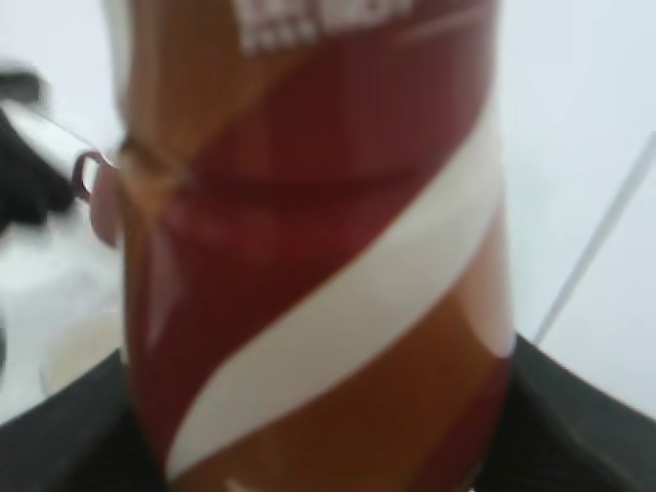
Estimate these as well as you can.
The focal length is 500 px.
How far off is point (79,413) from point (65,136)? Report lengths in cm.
approximately 47.6 centimeters
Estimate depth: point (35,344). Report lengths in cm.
approximately 32.9 centimeters
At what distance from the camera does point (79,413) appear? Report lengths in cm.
approximately 7.6 centimeters
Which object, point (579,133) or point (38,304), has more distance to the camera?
point (579,133)
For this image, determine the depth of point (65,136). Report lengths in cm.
approximately 48.4 centimeters
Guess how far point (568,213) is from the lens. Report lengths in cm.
approximately 52.1 centimeters
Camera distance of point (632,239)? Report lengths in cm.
approximately 51.9 centimeters
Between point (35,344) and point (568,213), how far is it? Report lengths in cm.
approximately 48.5 centimeters
